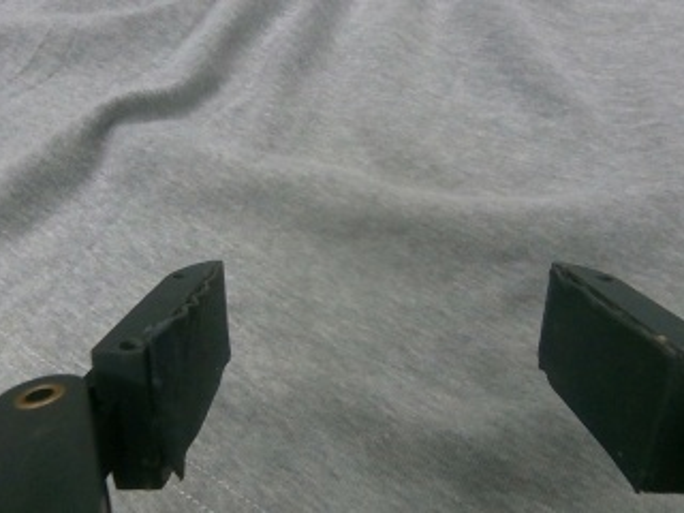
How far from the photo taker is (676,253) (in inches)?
5.47

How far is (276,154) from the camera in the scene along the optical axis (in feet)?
0.580

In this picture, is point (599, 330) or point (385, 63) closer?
point (599, 330)

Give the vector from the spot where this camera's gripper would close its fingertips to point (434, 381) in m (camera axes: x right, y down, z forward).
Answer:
(0.017, 0.028, 0.016)

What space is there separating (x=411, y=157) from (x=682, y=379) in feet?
0.395

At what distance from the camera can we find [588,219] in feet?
0.484

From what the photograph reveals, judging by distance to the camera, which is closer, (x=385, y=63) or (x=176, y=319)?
(x=176, y=319)

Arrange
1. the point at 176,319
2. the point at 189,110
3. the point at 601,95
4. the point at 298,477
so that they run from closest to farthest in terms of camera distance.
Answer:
the point at 176,319 → the point at 298,477 → the point at 601,95 → the point at 189,110

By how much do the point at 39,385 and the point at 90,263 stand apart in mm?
109

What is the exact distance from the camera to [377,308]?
14.2 centimetres

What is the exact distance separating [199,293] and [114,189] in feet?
0.383

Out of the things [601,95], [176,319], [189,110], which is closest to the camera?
[176,319]

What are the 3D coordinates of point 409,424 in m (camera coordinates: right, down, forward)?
(0.018, 0.045, 0.124)

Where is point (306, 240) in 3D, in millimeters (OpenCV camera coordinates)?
(-12, -5, 156)

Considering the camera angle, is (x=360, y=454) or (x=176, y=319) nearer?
(x=176, y=319)

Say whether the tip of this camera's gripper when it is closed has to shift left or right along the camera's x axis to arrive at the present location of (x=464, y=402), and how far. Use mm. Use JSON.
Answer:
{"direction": "right", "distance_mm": 24}

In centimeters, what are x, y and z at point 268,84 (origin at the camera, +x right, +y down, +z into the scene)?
(-3.2, -7.4, 19.8)

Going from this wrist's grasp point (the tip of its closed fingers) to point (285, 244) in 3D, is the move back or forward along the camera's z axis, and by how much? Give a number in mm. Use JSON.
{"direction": "forward", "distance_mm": 44}

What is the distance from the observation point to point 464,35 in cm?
20.0

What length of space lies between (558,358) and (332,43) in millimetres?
171

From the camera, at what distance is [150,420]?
0.217 feet

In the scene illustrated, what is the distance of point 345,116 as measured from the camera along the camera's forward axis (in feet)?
0.603

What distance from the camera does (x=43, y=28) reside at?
0.793 ft

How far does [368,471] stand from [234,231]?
8.8 cm

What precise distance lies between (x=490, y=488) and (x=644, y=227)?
0.093 metres

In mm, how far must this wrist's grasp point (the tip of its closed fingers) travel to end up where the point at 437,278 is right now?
38

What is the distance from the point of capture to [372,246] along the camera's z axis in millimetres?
152
